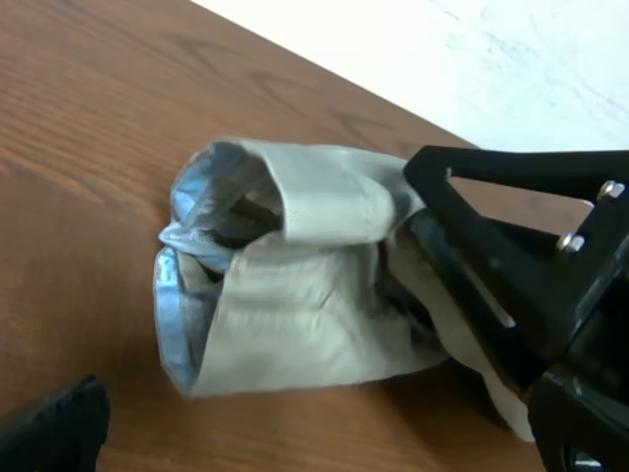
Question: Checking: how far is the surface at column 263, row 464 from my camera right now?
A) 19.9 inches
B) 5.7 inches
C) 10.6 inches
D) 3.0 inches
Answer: C

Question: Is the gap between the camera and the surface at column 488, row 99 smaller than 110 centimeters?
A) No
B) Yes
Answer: B

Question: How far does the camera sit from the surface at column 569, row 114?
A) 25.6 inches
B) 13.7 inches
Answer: A

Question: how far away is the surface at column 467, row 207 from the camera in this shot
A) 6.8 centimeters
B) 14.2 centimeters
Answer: B

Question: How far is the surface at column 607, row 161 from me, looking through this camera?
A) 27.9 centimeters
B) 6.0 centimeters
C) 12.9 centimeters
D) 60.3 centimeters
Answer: C

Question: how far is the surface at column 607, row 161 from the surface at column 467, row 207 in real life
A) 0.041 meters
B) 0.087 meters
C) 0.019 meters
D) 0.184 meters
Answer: A

